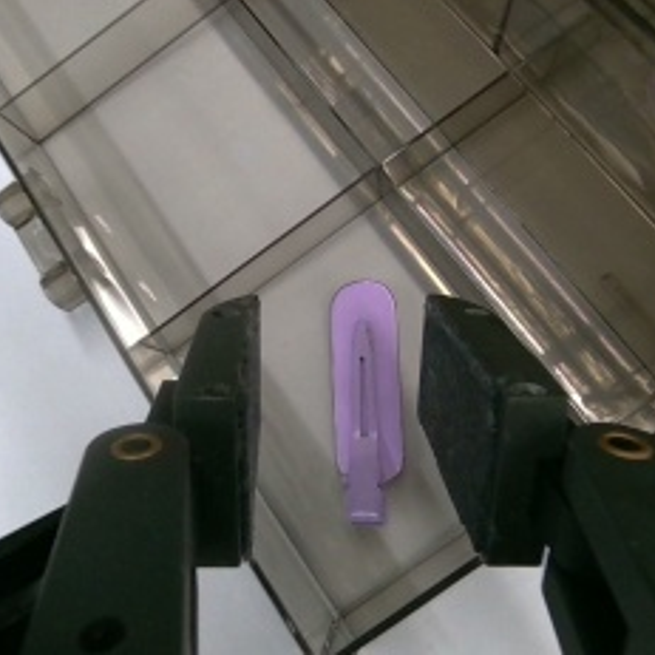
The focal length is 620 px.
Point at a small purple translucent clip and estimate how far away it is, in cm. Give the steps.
Position in the image: (367, 409)
Opposite edges: (360, 281), (374, 522)
Apparent size = √((374 - 360)² + (522 - 281)²) = 241 px
True size ≈ 5.2 cm
Distance from the camera = focal length · true size / apparent size = 620 · 5.2 / 241 = 13.4 cm
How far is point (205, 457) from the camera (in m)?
0.072
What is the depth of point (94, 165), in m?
0.163
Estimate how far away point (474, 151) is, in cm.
14.7
